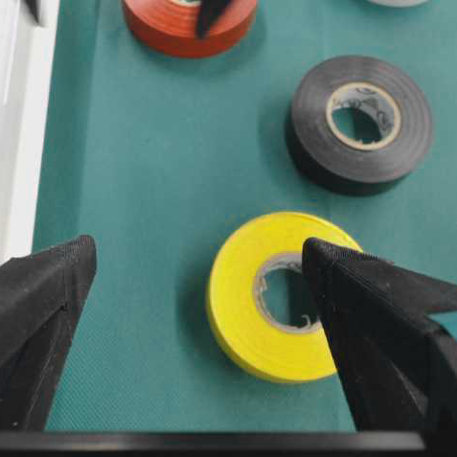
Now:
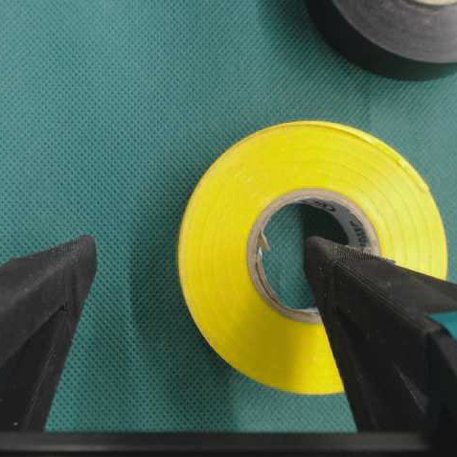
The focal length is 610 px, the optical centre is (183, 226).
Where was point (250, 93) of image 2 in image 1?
[253, 200]
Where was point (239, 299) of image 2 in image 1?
[247, 317]
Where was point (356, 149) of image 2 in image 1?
[319, 230]
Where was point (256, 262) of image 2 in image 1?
[258, 295]
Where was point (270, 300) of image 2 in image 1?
[269, 319]
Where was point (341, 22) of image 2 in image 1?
[309, 158]
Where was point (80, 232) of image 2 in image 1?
[144, 280]
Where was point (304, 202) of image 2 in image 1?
[288, 267]
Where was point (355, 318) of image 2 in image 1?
on the gripper
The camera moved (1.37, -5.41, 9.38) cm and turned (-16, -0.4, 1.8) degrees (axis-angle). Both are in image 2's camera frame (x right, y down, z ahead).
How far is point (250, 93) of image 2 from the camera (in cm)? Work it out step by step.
Same point in image 1: (253, 200)
Lens distortion: small
With the camera's turn undone = (253, 200) rotated by (16, 0.4, -1.8) degrees = (258, 20)
Shift in y = 20 - 93 = -73 px
Pixels from centre = 20 - 226 = -206 px
Depth = (focal length * move down - pixels from centre * move ahead) / shift = (610 * (-5.41) - (-206) * 9.38) / (-73) = (-3300.1 - (-1932.28)) / (-73) = -1367.82 / (-73) = 18.7 cm
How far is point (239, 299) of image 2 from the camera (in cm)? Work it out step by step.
Same point in image 1: (247, 317)
Lens distortion: small
With the camera's turn undone = (247, 317) rotated by (16, 0.4, -1.8) degrees = (251, 143)
Shift in y = 143 - 299 = -156 px
Pixels from centre = 143 - 226 = -83 px
Depth = (focal length * move down - pixels from centre * move ahead) / shift = (610 * (-5.41) - (-83) * 9.38) / (-156) = (-3300.1 - (-778.54)) / (-156) = -2521.56 / (-156) = 16.2 cm
